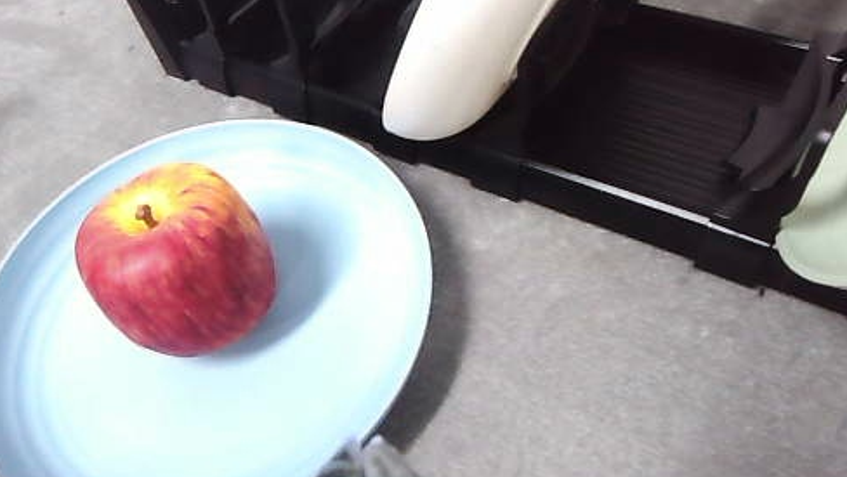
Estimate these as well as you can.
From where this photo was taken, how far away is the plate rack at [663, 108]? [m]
I'd estimate 0.343 m.
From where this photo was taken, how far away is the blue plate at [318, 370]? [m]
I'd estimate 0.311 m.
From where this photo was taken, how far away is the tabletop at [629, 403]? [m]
I'd estimate 0.283 m.
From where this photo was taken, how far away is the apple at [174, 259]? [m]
I'd estimate 0.275 m.
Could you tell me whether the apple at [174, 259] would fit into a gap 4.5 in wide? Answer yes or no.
Yes
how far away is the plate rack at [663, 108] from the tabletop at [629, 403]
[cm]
About 14.1 cm, straight-line.
